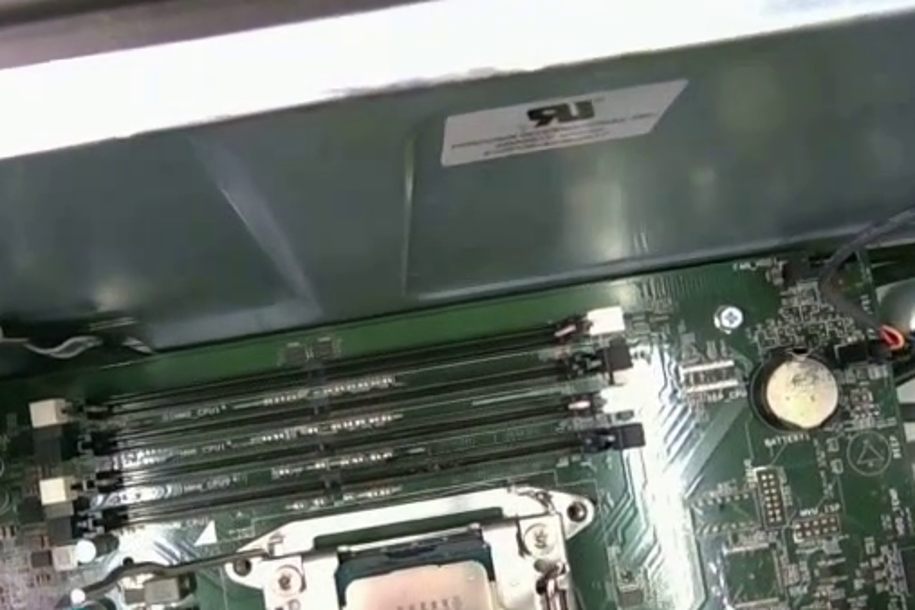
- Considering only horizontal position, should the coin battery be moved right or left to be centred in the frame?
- Left
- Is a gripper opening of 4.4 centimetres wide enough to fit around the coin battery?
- Yes
